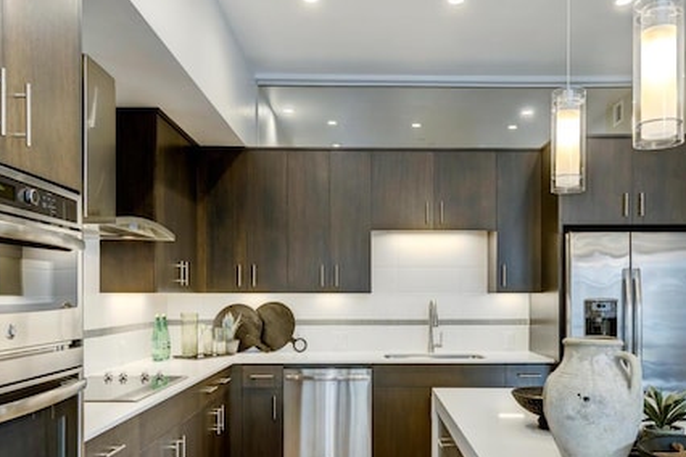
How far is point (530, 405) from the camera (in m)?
2.102
